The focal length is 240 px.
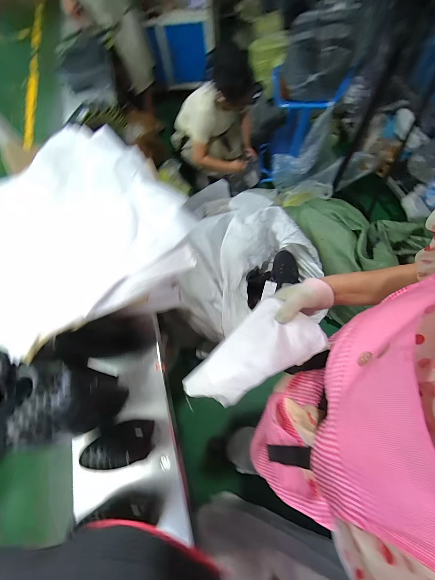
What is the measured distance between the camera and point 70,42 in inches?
41.34

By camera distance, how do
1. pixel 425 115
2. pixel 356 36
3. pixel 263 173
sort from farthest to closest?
pixel 263 173, pixel 425 115, pixel 356 36

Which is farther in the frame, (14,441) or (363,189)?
(363,189)

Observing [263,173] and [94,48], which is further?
[263,173]

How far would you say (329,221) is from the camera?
1.177m

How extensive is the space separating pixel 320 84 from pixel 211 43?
4.215 feet

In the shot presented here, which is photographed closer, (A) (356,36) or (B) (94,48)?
(A) (356,36)

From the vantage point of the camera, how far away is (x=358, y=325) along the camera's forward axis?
0.289 m

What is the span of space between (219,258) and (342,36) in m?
0.965

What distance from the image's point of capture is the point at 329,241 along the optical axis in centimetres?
115.4

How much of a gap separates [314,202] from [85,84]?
1347 millimetres

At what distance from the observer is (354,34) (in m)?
0.930

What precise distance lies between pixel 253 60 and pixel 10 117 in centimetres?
175.8

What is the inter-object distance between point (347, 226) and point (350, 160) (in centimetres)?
42.3

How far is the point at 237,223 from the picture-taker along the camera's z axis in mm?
1067

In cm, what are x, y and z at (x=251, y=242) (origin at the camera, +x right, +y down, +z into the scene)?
(15.4, -21.5, 107.8)

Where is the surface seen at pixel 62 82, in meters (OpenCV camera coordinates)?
(-0.811, -1.090, 1.253)

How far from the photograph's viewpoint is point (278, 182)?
1.500m

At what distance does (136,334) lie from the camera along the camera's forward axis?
2.101 ft

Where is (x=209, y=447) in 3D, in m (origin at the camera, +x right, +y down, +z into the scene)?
(-0.034, 0.691, 1.045)

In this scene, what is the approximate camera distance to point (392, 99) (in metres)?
1.176

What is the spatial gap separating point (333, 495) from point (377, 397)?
13.4 centimetres

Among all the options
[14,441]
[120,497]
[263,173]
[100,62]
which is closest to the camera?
[14,441]
